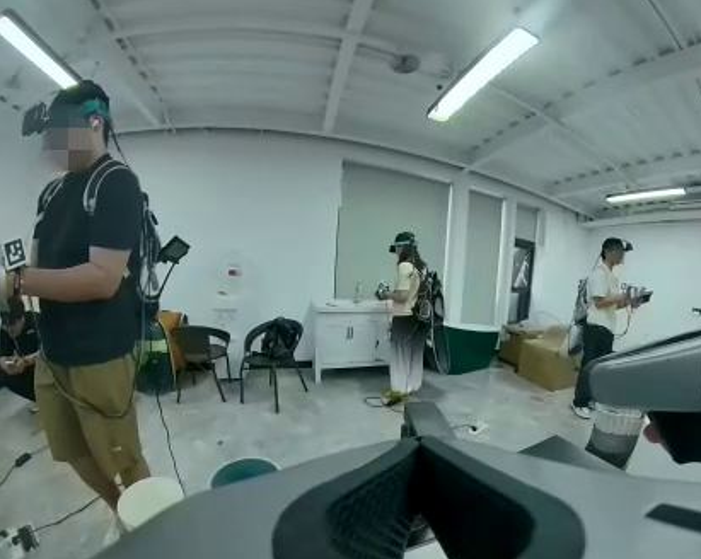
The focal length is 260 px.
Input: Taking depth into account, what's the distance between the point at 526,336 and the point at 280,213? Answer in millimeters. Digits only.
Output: 3229
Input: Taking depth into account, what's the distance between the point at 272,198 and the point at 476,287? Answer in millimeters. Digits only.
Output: 2906
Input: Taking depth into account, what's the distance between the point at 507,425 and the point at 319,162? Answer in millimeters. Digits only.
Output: 3217
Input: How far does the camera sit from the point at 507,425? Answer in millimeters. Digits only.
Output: 1533
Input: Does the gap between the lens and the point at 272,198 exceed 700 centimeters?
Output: No
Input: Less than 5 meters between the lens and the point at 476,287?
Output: Yes
